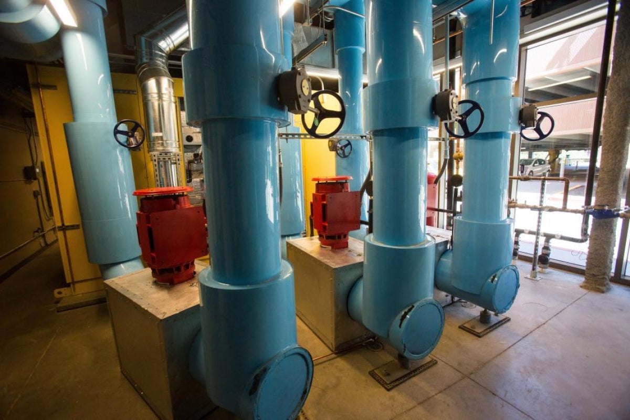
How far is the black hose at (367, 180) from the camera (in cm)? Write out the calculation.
Edges: (370, 166), (367, 195)
Real size ≈ 21.8 cm
Size in the image = √((370 - 367)² + (195 - 166)²) = 29 px
Focal length ≈ 280 px
Distance from the camera = focal length · real size / size in the image = 280 · 21.8 / 29 = 210.5 cm
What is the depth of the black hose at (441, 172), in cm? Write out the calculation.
Edges: (447, 157), (435, 184)
Real size ≈ 16.8 cm
Size in the image = √((447 - 435)² + (184 - 157)²) = 30 px
Distance from the camera = focal length · real size / size in the image = 280 · 16.8 / 30 = 156.8 cm
